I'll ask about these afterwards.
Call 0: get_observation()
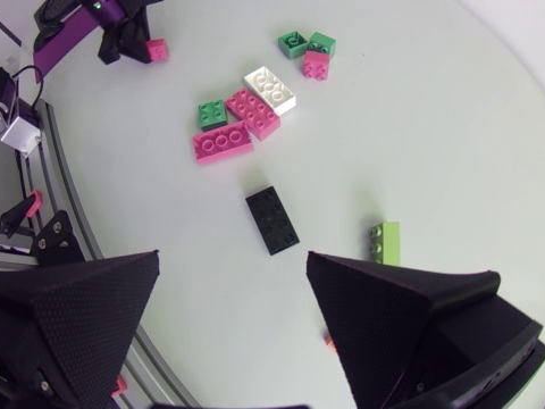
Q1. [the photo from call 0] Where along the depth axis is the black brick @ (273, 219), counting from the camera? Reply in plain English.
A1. Approximately 25.3 cm.

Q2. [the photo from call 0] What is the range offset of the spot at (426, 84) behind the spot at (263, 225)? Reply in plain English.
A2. 4.6 cm.

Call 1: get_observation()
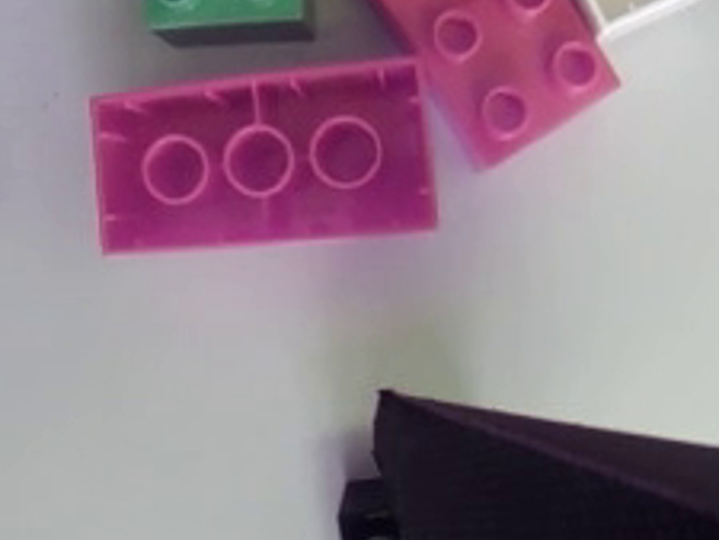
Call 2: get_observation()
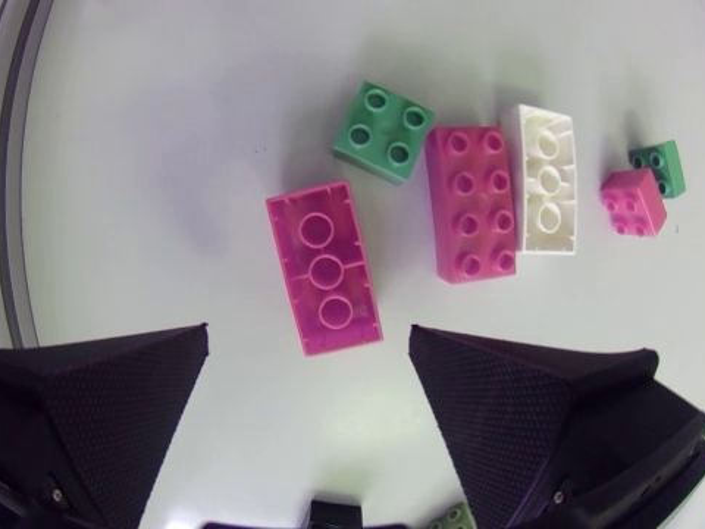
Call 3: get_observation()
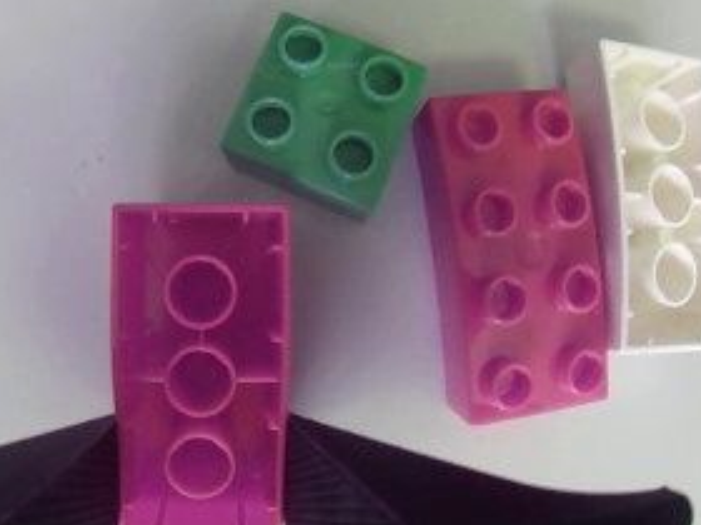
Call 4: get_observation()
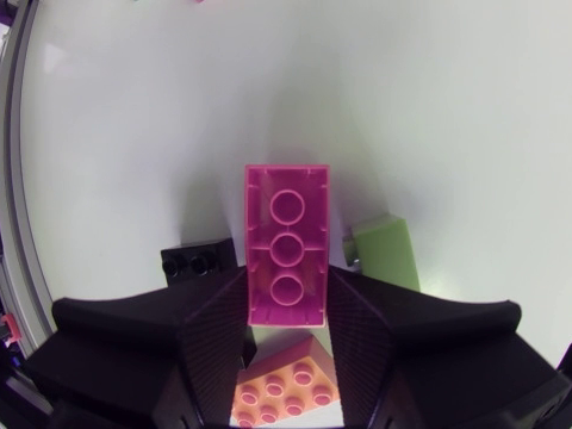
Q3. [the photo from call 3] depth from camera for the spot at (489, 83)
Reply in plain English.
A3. Looks like 12.7 cm.

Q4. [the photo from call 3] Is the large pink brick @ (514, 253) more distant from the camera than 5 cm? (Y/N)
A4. Y

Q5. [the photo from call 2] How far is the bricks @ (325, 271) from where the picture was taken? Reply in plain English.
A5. About 12.4 cm.

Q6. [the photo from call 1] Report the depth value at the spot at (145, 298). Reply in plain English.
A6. Somewhere near 15.6 cm.

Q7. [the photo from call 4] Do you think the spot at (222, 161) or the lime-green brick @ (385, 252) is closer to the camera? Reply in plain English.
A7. The lime-green brick @ (385, 252), by the look of it.

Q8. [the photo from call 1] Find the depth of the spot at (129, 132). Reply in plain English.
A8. I'd estimate 13.3 cm.

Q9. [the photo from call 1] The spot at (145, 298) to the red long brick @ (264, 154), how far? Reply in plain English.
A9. About 4.7 cm, straight-line.

